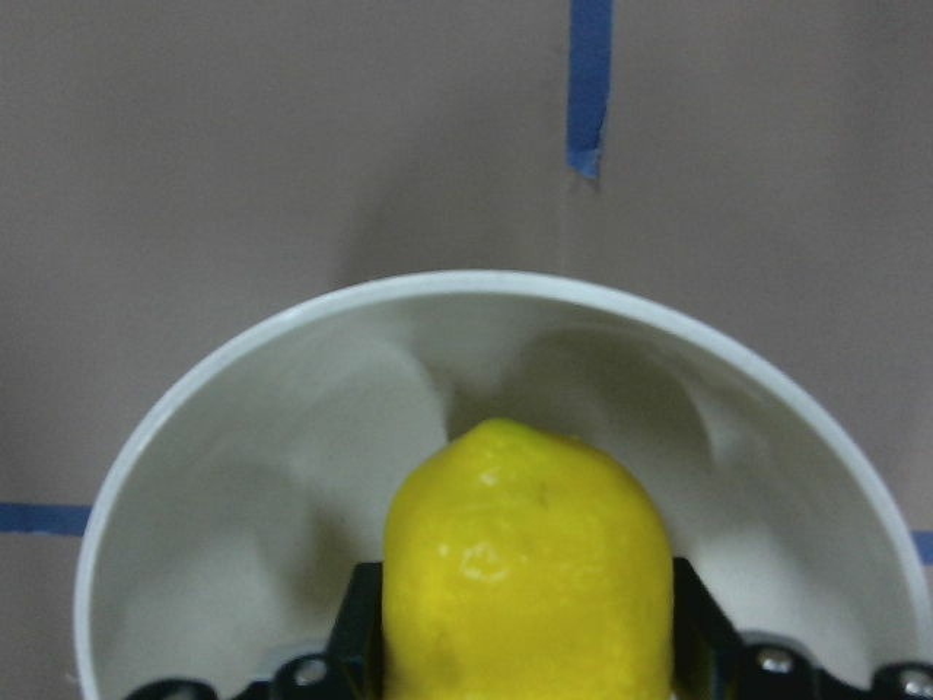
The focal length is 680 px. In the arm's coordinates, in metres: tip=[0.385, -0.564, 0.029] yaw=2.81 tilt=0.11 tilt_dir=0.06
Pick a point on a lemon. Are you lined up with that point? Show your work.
Lemon: pixel (529, 576)
Going straight down, the gripper lands at: (519, 594)
Error right in the picture ≈ 0.003 m
Error up in the picture ≈ 0.021 m
Picture right, in the arm's axes = (cos(yaw), sin(yaw)) = (cos(2.81), sin(2.81)) = (-0.946, 0.326)
Picture up, in the arm's axes = (-sin(yaw), cos(yaw)) = (-0.326, -0.946)
Move = error right × picture right + error up × picture up = 0.003 × (-0.946, 0.326) + 0.021 × (-0.326, -0.946) = (-0.010, -0.019) m
New position = tip + move = (0.385, -0.564) + (-0.010, -0.019) = (0.375, -0.583) m
Distance to move = √((-0.010)² + (-0.019)²) = 0.021 m
Lined up (within 0.02 m)? 0.021 ≥ 0.02, so no
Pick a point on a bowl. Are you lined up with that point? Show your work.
Bowl: pixel (248, 492)
Going straight down, the gripper lands at: (519, 594)
Error right in the picture ≈ -0.063 m
Error up in the picture ≈ 0.026 m
Picture right, in the arm's axes = (cos(yaw), sin(yaw)) = (cos(2.81), sin(2.81)) = (-0.946, 0.326)
Picture up, in the arm's axes = (-sin(yaw), cos(yaw)) = (-0.326, -0.946)
Move = error right × picture right + error up × picture up = -0.063 × (-0.946, 0.326) + 0.026 × (-0.326, -0.946) = (0.051, -0.045) m
New position = tip + move = (0.385, -0.564) + (0.051, -0.045) = (0.436, -0.609) m
Distance to move = √(0.051² + (-0.045)²) = 0.068 m
Lined up (within 0.02 m)? 0.068 ≥ 0.02, so no
